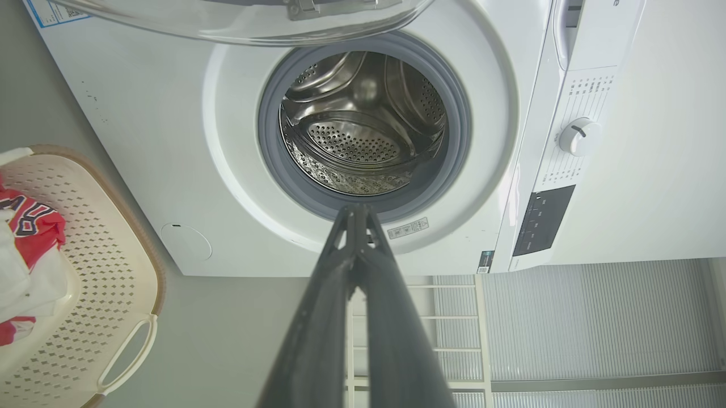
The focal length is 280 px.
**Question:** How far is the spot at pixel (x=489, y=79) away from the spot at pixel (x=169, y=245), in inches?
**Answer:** ~27.5 inches.

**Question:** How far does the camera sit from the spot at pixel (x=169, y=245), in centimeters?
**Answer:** ~60.5 centimeters.

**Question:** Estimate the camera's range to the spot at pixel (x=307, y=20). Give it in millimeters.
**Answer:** ~371 millimeters.

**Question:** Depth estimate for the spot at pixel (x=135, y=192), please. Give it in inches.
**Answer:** ~21.0 inches.

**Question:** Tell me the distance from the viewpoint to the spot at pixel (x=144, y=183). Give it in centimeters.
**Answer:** ~51.7 centimeters.

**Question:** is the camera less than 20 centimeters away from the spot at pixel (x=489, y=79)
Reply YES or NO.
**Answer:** NO.

